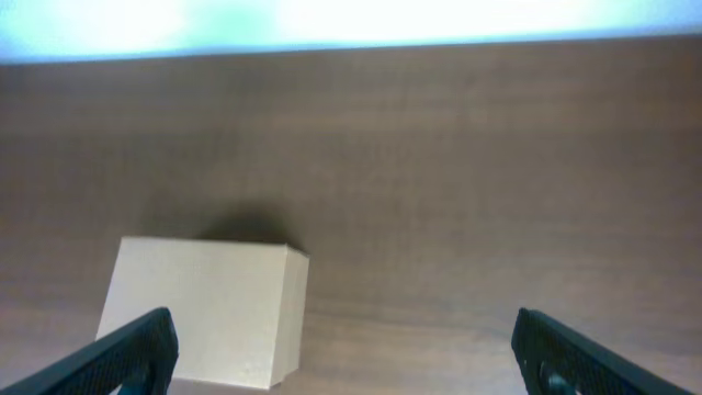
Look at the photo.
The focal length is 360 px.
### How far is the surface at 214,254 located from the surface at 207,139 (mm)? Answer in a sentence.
A straight line from the surface at 214,254 to the surface at 207,139 would be 242 mm long.

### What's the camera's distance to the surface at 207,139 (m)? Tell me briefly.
The surface at 207,139 sits 0.56 m from the camera.

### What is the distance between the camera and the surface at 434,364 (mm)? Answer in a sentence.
Looking through the camera, the surface at 434,364 is about 410 mm away.

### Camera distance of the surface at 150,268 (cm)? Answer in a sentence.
From the lens, the surface at 150,268 is about 39 cm away.

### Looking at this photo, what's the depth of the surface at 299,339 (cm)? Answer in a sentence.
Looking through the camera, the surface at 299,339 is about 44 cm away.

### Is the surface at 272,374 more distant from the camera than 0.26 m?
yes

